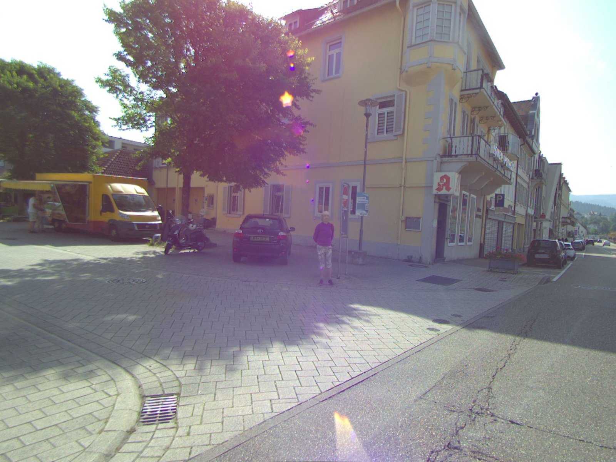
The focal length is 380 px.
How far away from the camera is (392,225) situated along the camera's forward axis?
624 inches

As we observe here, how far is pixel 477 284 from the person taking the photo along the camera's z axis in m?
10.6

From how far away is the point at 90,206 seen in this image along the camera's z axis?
1668cm

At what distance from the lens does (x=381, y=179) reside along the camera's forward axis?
16202 millimetres

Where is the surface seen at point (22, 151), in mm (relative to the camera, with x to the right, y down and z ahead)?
(-17908, -4768, 24246)

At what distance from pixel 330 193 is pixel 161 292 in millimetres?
11843

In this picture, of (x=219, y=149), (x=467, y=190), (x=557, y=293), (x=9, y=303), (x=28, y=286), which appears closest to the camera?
(x=9, y=303)

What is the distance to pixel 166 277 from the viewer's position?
8830 mm

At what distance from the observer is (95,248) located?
506 inches

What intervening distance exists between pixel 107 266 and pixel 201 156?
538 centimetres

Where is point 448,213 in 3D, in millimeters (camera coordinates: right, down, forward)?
(6130, -728, 16402)

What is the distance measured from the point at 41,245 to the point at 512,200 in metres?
32.4

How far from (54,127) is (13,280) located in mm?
20595

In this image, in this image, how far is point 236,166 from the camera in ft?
47.6

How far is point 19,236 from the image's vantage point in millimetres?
15265

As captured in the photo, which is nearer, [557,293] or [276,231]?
[557,293]

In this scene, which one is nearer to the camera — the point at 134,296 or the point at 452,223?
the point at 134,296

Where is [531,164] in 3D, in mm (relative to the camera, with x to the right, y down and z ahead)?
(24552, -6968, 41017)

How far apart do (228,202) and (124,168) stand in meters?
13.4

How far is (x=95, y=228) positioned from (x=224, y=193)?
323 inches

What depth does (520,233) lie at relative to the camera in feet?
121

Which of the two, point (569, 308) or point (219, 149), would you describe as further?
point (219, 149)

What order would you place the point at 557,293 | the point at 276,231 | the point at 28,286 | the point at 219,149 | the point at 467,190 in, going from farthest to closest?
the point at 467,190 > the point at 219,149 > the point at 276,231 > the point at 557,293 > the point at 28,286
